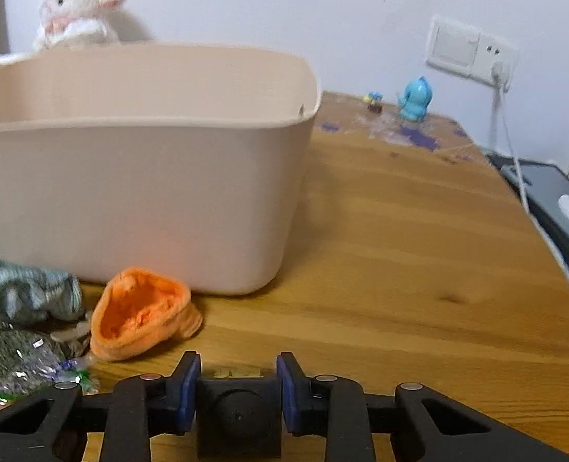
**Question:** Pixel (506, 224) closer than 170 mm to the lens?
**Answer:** Nope

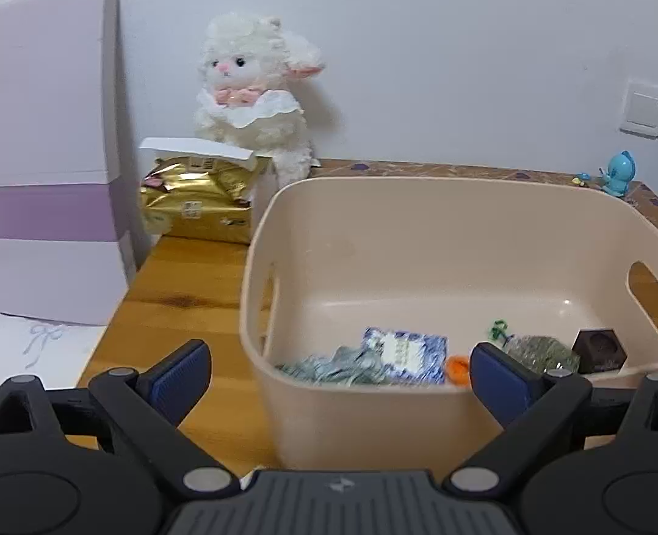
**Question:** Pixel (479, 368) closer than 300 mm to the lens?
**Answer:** Yep

